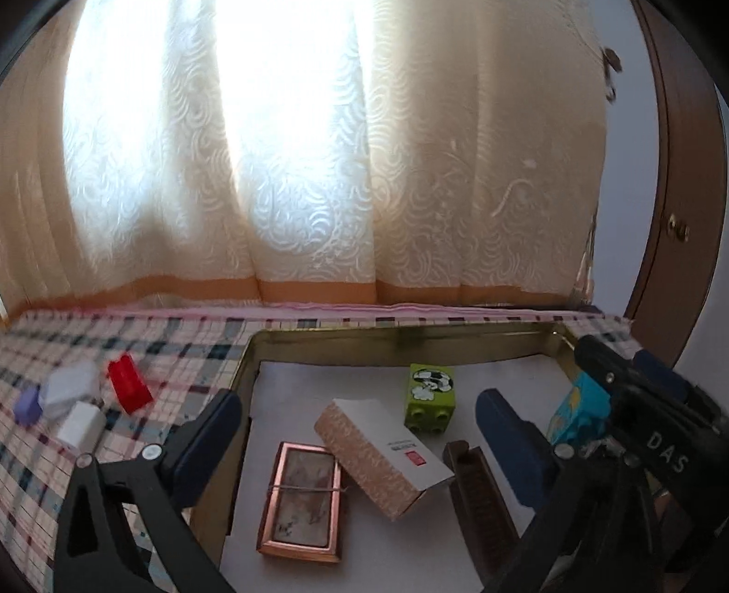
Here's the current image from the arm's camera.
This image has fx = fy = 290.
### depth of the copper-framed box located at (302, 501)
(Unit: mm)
116

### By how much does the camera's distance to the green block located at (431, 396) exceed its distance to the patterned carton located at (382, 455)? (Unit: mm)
50

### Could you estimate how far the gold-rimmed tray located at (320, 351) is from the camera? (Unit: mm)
222

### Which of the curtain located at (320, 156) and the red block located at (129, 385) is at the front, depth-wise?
red block

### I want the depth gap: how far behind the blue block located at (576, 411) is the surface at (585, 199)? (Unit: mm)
153

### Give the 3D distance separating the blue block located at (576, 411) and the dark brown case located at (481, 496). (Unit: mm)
77

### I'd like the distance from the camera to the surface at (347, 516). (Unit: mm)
123

